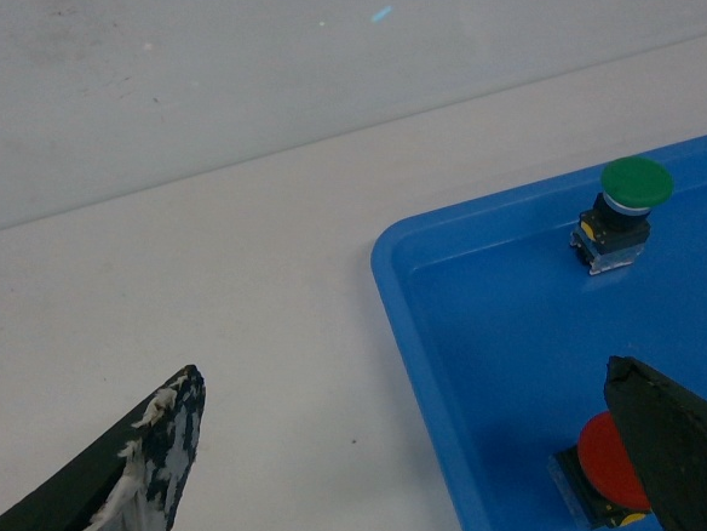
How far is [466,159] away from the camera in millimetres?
414

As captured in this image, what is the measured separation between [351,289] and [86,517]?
0.938ft

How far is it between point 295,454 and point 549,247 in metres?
0.219

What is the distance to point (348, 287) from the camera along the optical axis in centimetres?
34.8

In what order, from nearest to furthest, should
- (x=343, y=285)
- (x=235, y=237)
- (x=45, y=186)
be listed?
(x=343, y=285) < (x=235, y=237) < (x=45, y=186)

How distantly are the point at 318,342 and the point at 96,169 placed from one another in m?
0.271

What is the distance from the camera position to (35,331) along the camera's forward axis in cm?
36.2

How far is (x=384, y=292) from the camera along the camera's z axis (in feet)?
0.995

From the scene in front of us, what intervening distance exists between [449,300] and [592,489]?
144 mm

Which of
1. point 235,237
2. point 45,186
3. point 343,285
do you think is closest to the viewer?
point 343,285

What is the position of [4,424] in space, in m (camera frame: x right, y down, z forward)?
(-0.227, 0.104, 0.321)

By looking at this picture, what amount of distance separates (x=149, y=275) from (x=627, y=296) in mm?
344

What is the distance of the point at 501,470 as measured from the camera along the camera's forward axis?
260 mm

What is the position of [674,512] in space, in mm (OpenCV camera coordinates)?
(55, 42, 81)

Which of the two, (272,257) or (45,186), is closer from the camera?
(272,257)

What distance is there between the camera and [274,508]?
0.269 meters

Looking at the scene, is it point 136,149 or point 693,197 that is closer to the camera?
point 693,197

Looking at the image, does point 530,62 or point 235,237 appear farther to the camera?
point 530,62

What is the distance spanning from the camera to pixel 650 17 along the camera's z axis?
0.475 metres

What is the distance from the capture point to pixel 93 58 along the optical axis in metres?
0.389

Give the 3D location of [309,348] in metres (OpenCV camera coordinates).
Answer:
(-0.029, 0.055, 0.324)

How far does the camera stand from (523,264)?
0.337 m

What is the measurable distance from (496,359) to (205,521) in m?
0.193
